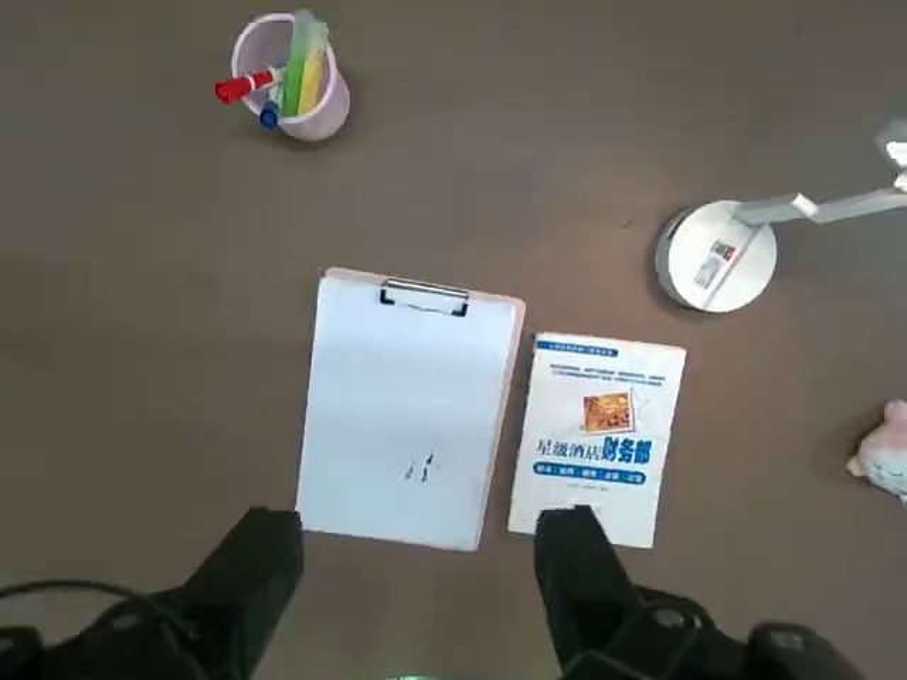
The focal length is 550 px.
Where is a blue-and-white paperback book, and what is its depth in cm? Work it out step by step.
Position in the image: (598, 439)
Edge pixels: (523, 429), (666, 450)
Size in pixels = sqrt((666 - 523)**2 + (450 - 429)**2) = 145 px
Real size ~ 16.8 cm
Distance from the camera = focal length * real size / size in pixels = 550 * 16.8 / 145 = 63.7 cm
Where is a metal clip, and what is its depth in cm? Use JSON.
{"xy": [424, 291], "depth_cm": 59.8}
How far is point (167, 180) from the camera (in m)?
0.578
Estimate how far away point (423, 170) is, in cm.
58.4
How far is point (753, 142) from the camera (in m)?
0.588
